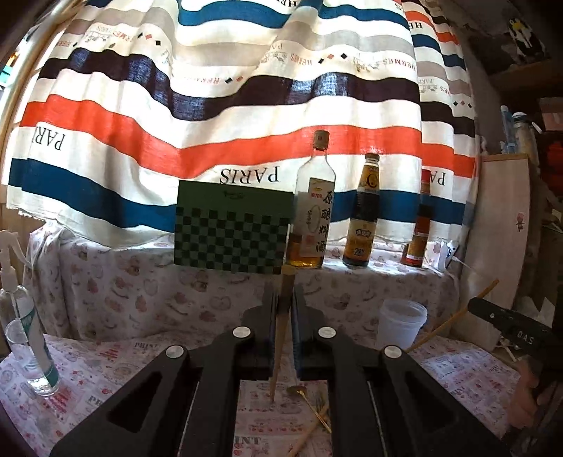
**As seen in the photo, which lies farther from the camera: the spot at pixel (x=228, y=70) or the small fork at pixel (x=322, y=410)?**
spot at pixel (x=228, y=70)

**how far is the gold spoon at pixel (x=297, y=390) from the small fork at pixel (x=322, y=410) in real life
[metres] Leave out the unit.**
0.050

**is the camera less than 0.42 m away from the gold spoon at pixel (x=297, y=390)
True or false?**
true

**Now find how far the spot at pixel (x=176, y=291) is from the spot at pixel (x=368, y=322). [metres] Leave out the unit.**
0.392

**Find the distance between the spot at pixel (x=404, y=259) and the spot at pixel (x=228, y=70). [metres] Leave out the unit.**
0.622

